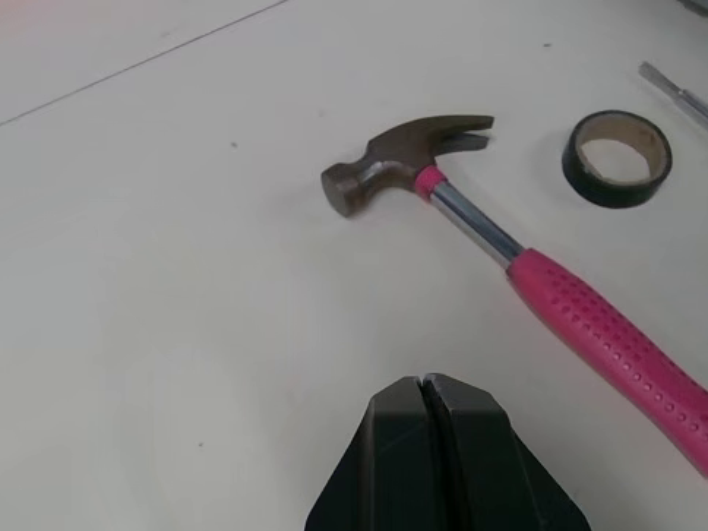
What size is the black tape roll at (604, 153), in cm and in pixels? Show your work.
True size: about 3.9 cm
Opposite edges: (570, 136), (662, 182)
Apparent size = sqrt((662 - 570)^2 + (182 - 136)^2) = 103 px
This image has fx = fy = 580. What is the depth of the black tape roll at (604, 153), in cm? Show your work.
Depth = focal length * true size / apparent size = 580 * 3.9 / 103 = 22.0 cm
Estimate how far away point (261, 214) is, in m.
0.226
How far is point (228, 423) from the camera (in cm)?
18.9
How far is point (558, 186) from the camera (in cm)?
22.8
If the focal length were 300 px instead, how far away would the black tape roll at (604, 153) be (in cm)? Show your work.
Depth = focal length * true size / apparent size = 300 * 3.9 / 103 = 11.4 cm
